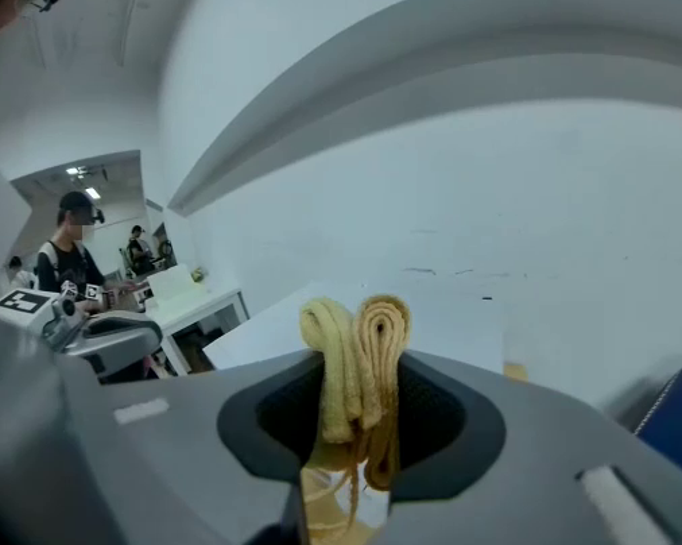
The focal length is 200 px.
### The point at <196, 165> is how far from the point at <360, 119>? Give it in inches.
33.9

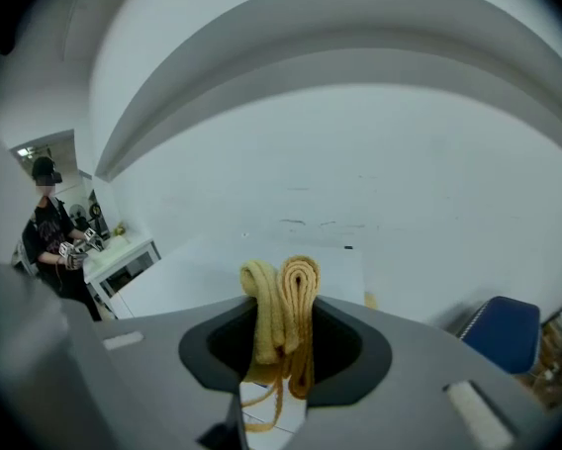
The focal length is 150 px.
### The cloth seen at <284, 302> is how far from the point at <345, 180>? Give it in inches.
13.1

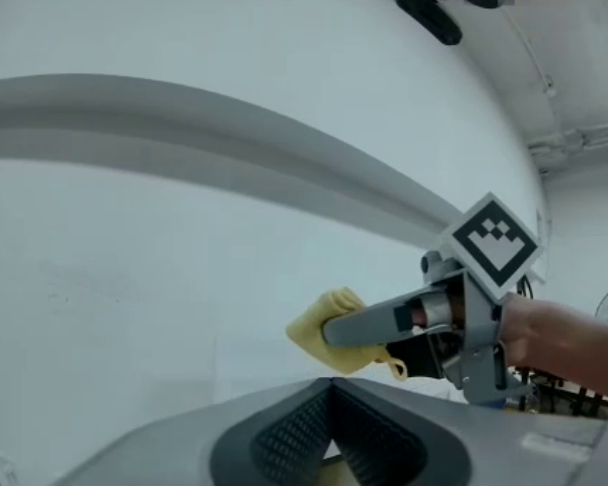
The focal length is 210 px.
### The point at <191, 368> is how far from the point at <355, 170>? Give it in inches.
29.3

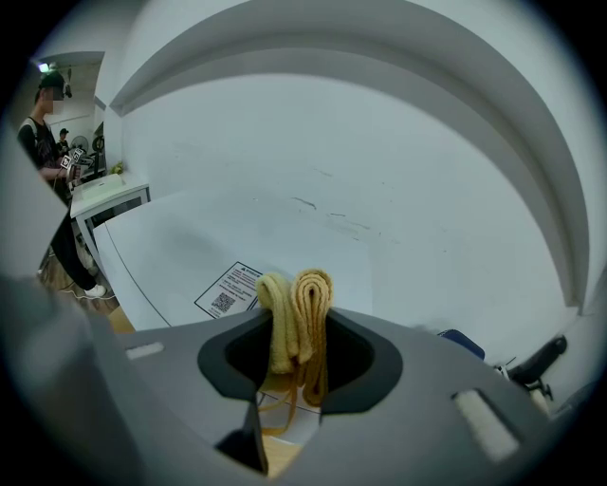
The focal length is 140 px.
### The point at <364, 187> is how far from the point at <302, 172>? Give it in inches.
6.9

